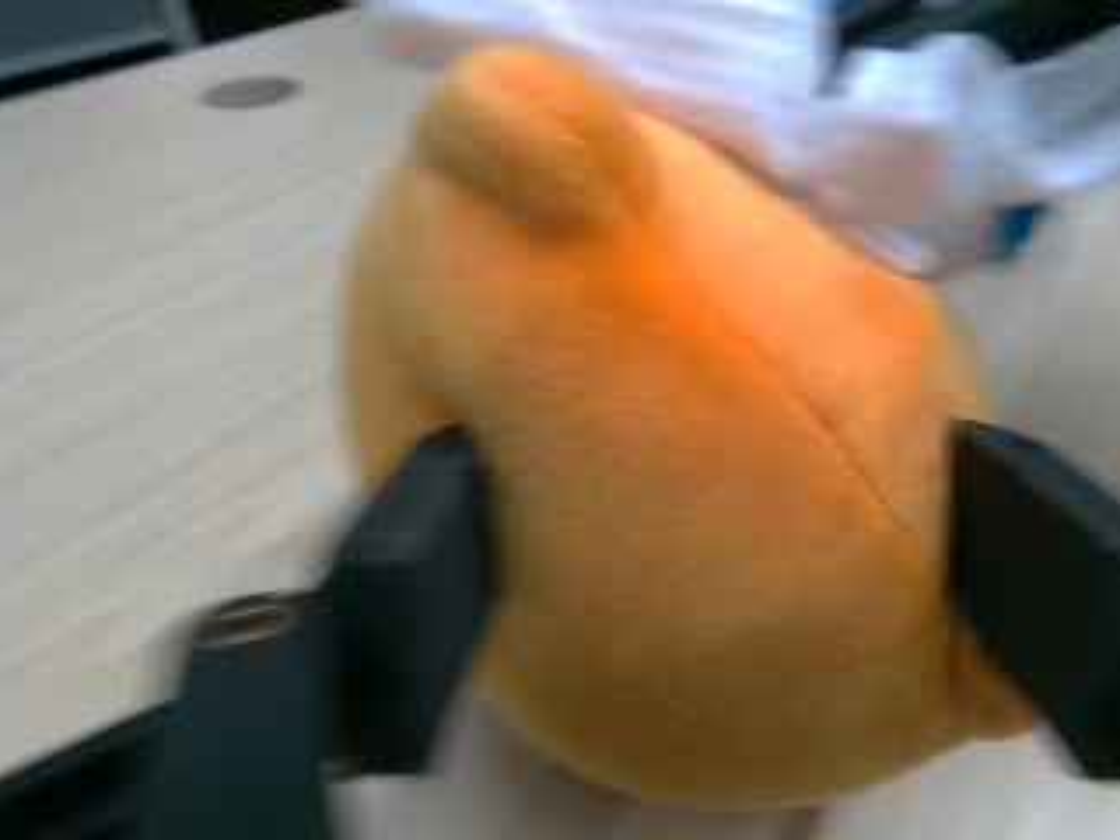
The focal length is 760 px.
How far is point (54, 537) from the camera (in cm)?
19.1
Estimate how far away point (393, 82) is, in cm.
42.3
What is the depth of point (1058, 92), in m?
0.097
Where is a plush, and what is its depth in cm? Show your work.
Location: (701, 379)
Edge pixels: (365, 468), (977, 374)
Size in pixels = √((977 - 365)² + (468 - 374)²) = 619 px
Real size ≈ 8.1 cm
Depth = focal length × real size / size in pixels = 760 × 8.1 / 619 = 9.9 cm
